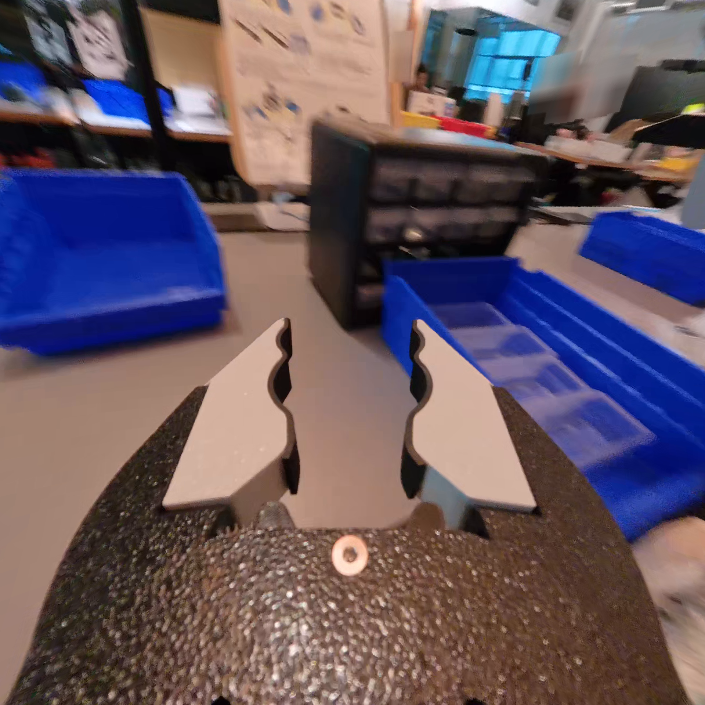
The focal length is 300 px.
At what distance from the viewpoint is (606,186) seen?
319.1 cm

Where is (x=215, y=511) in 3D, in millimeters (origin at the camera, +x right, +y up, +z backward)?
(-28, -32, -60)

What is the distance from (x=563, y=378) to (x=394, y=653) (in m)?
0.375

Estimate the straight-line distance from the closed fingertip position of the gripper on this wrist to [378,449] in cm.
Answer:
16.4

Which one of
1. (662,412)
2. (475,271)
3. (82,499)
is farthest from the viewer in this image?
(475,271)

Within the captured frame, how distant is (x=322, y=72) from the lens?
52.7cm

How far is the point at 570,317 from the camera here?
35.3 centimetres

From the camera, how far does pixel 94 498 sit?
0.217 meters

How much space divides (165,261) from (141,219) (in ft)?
0.303

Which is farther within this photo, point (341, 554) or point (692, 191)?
point (692, 191)

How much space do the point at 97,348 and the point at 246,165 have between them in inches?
14.86

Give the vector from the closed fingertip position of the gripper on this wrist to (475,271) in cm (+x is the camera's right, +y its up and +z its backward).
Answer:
(16.4, 9.3, -24.1)

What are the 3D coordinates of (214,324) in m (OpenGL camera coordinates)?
(-0.177, 0.036, -0.378)

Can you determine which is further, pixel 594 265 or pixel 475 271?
pixel 594 265

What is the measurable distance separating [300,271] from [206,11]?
4.927 feet

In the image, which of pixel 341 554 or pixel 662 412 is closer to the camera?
pixel 341 554

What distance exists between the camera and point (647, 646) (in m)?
0.044

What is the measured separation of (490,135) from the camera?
433.8cm

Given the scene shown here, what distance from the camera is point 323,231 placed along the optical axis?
397 millimetres

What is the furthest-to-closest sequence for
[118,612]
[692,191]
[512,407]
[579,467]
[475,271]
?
[475,271]
[579,467]
[692,191]
[512,407]
[118,612]

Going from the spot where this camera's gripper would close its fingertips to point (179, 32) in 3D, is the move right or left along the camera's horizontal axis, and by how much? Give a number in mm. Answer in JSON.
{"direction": "left", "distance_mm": 716}

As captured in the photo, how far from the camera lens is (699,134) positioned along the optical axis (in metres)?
0.171

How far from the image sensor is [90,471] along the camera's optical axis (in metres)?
0.230

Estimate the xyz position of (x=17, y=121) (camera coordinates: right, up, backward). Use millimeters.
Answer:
(-1347, 928, -1190)

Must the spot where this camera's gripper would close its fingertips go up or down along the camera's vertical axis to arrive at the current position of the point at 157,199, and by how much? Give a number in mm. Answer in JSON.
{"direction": "up", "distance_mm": 236}

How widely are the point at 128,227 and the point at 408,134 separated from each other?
46.0cm

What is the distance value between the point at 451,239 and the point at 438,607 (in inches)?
16.22
